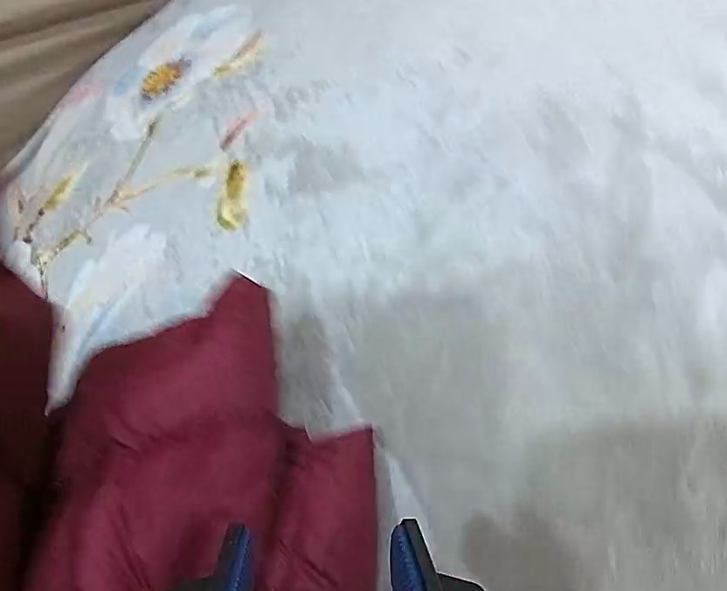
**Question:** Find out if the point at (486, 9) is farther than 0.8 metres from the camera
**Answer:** No.

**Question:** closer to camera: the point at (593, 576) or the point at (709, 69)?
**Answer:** Looks like the point at (593, 576).

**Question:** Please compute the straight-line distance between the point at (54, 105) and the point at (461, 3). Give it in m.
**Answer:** About 0.555 metres.

